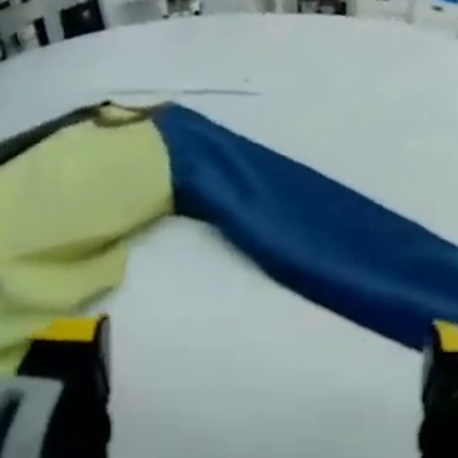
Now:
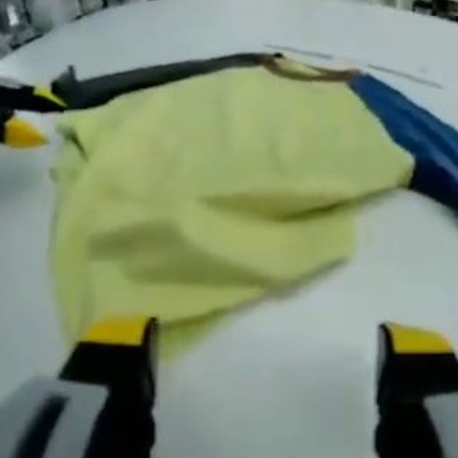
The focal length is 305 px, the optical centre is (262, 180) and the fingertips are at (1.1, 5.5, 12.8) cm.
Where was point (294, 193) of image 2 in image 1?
[76, 239]
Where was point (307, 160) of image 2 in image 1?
[95, 205]
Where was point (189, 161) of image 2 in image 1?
[18, 225]
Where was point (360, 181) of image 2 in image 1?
[129, 217]
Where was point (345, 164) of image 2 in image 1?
[122, 203]
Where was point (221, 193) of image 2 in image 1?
[29, 250]
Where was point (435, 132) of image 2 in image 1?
[223, 149]
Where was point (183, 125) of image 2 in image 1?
[21, 194]
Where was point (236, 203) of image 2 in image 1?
[41, 255]
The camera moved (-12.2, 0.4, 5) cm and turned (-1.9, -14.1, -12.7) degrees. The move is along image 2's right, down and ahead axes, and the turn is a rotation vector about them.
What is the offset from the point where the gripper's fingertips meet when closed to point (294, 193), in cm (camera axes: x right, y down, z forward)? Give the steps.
Match in image 1: (76, 239)
Lens distortion: too large to triangulate
Depth ≈ 19.2 cm
Right of the camera = (x - centre x) × depth / focal length = (294 - 262) × 19.2 / 305 = 2.0 cm
Down from the camera = (y - centre y) × depth / focal length = (193 - 180) × 19.2 / 305 = 0.8 cm
Offset = (right, down, depth) - fingertips = (2.0, 0.8, 19.2) - (1.1, 5.5, 12.8) = (0.9, -4.7, 6.4) cm
Would the fingertips close on that exact spot? no
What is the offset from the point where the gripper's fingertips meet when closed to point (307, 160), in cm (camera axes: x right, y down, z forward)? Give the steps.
Match in image 1: (95, 205)
Lens distortion: too large to triangulate
Depth ≈ 22.6 cm
Right of the camera = (x - centre x) × depth / focal length = (307 - 262) × 22.6 / 305 = 3.3 cm
Down from the camera = (y - centre y) × depth / focal length = (160 - 180) × 22.6 / 305 = -1.5 cm
Offset = (right, down, depth) - fingertips = (3.3, -1.5, 22.6) - (1.1, 5.5, 12.8) = (2.2, -7.0, 9.8) cm
Would the fingertips close on that exact spot? no
